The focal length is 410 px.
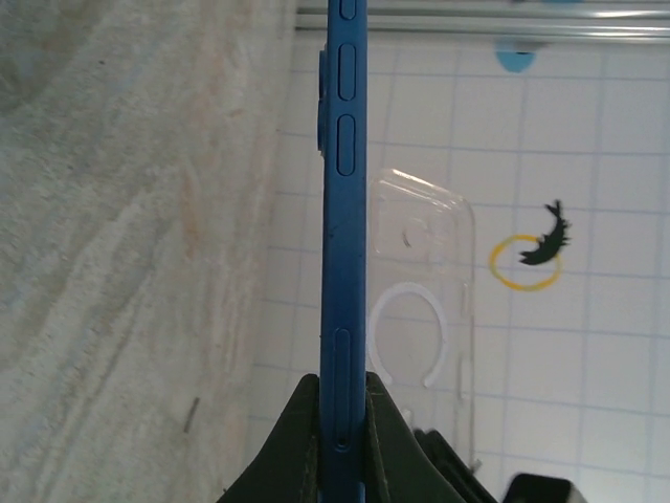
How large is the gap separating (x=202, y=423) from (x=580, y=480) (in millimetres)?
423

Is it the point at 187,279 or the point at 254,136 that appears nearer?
the point at 187,279

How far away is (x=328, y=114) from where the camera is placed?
77 millimetres

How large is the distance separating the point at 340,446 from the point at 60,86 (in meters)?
0.165

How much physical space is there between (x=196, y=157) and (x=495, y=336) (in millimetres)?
385

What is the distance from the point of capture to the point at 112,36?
18.0 centimetres

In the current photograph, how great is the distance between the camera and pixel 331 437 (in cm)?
7.3

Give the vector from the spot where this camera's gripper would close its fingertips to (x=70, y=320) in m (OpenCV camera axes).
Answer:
(-0.112, -0.005, 0.075)

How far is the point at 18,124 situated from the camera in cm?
13.9

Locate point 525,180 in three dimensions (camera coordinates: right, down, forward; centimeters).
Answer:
(22.9, -8.7, 48.9)

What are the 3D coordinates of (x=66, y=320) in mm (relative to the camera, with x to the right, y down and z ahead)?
(-111, 28, 169)

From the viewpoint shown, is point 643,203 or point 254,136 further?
point 643,203

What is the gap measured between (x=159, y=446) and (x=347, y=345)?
0.237 meters

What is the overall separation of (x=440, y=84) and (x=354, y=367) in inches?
20.12

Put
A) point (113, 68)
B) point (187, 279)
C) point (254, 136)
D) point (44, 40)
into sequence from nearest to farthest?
point (44, 40)
point (113, 68)
point (187, 279)
point (254, 136)

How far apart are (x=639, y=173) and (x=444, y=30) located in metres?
0.286

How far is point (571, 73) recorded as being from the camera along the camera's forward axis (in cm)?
49.2

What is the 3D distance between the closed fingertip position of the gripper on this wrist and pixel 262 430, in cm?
45.1

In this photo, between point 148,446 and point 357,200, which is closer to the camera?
point 357,200

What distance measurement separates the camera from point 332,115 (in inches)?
3.01

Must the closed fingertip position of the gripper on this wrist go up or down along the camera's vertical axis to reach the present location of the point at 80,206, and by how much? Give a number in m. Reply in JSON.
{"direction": "up", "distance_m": 0.052}

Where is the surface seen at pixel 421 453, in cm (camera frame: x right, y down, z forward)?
(1.3, 3.0, 6.0)

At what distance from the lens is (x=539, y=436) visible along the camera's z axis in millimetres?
465

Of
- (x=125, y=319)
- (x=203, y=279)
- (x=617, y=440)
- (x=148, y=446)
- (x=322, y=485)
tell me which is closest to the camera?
(x=322, y=485)

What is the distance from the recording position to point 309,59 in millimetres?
532

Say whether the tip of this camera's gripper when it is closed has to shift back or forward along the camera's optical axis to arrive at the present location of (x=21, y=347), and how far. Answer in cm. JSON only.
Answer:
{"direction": "forward", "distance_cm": 5.3}

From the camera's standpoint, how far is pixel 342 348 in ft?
0.240
